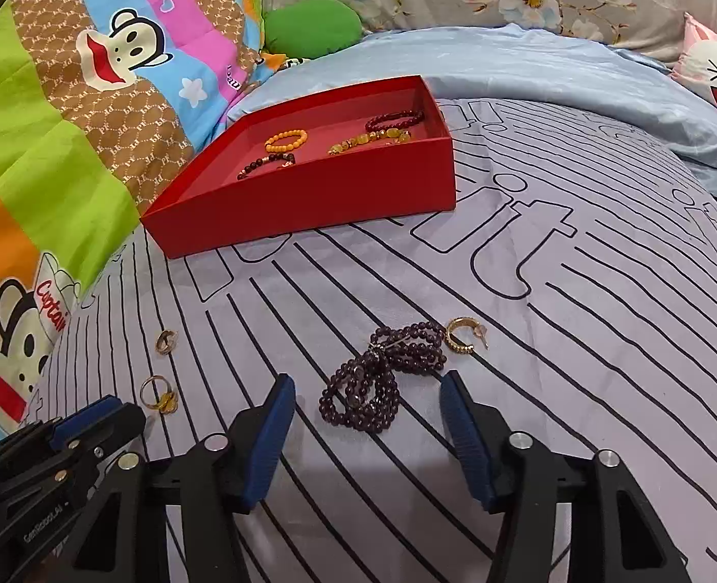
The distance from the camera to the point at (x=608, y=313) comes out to 0.12 m.
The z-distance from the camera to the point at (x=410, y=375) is 0.13 m.
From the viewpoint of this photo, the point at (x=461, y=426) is 0.09 m away.
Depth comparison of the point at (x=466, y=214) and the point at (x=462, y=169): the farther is the point at (x=462, y=169).
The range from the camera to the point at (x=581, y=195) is 0.18 m.
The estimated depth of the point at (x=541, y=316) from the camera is 0.13 m.
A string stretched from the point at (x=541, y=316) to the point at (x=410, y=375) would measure 0.07 m.
